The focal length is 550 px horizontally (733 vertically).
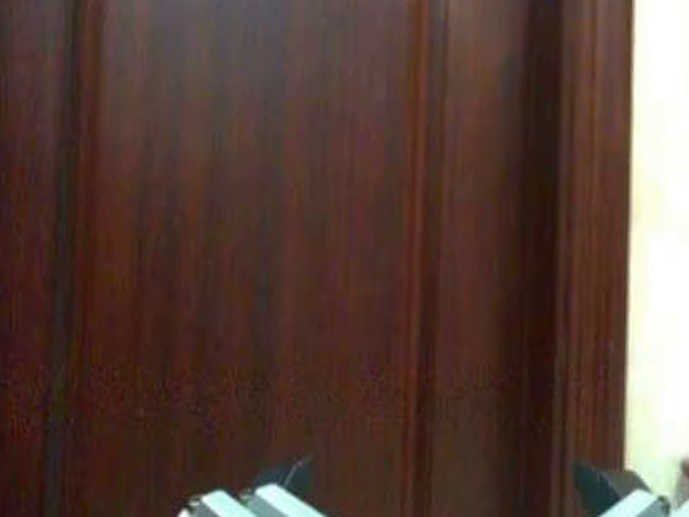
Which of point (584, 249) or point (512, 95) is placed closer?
point (584, 249)

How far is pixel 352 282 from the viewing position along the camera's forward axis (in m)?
0.661

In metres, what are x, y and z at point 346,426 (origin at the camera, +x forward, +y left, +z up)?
(0.653, -0.004, -0.151)

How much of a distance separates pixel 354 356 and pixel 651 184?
37.4 centimetres

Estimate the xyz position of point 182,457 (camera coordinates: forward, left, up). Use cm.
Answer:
(64.8, 18.3, -17.3)

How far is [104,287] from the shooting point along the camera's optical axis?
65.3cm

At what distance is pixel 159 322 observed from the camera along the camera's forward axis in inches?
25.72

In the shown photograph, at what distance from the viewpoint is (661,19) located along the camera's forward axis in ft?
1.916

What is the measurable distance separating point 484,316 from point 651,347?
19.4 cm

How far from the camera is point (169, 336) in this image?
0.653 metres

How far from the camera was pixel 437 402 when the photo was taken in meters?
0.655

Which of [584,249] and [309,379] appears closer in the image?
[584,249]

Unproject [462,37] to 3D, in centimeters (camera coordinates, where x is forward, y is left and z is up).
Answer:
(67.9, -15.1, 20.9)

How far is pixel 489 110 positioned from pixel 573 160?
140mm

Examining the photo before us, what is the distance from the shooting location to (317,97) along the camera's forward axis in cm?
67.1

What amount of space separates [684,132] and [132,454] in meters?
0.687

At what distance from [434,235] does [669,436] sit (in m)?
0.320

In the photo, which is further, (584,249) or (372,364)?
(372,364)

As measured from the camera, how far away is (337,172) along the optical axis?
668 millimetres

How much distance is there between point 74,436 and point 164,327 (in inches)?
5.15

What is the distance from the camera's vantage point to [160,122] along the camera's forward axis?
664 millimetres
